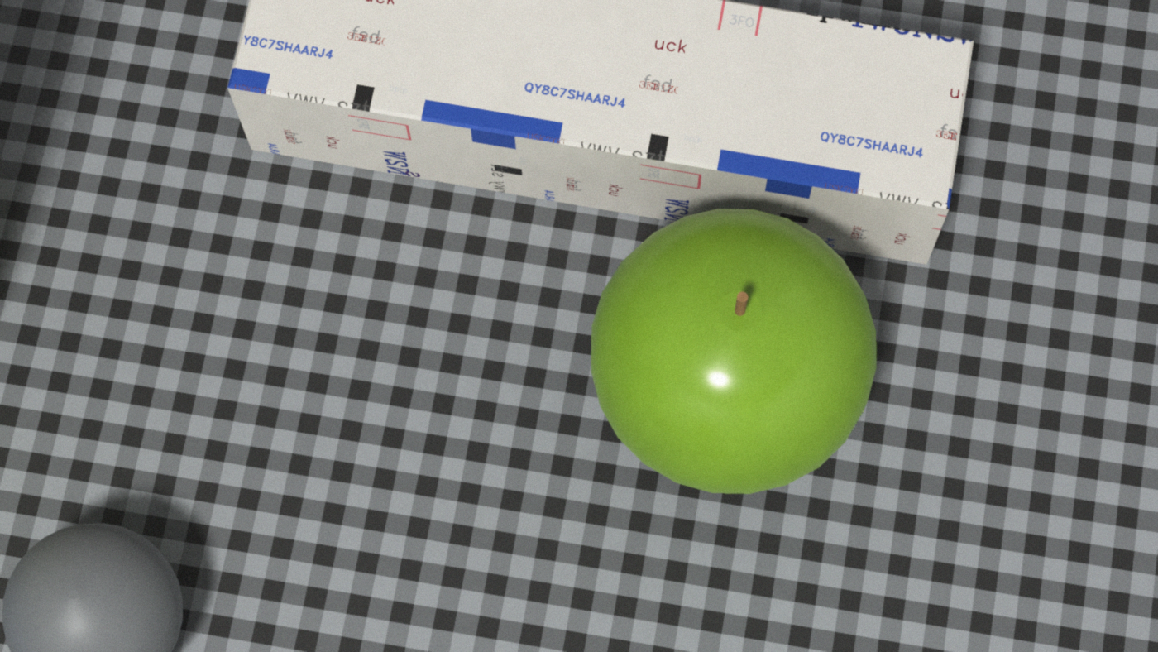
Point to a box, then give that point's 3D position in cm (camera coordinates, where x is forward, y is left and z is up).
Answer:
(622, 106), at (57.2, -1.1, 5.5)

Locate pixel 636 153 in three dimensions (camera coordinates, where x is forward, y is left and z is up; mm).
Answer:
(569, -14, 43)

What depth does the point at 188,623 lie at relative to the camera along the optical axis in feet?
1.89

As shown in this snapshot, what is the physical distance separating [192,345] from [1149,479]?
0.25 meters

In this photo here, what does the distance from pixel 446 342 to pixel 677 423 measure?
0.284 feet

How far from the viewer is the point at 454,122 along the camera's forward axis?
22.51 inches

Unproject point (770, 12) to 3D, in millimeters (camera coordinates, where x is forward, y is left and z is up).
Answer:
(580, -48, 79)

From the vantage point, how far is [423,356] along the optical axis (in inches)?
23.54

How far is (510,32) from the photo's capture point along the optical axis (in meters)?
0.58

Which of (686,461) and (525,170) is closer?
(686,461)

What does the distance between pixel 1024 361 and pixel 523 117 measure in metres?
0.14

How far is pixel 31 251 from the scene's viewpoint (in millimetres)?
608

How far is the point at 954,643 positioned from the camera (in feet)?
1.88

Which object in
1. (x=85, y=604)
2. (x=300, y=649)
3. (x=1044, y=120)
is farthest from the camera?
(x=1044, y=120)

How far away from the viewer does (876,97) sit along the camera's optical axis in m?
0.57

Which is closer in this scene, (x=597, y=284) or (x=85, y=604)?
(x=85, y=604)

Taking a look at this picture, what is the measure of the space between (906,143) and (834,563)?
0.11 metres

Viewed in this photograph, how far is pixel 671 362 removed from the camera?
0.53m
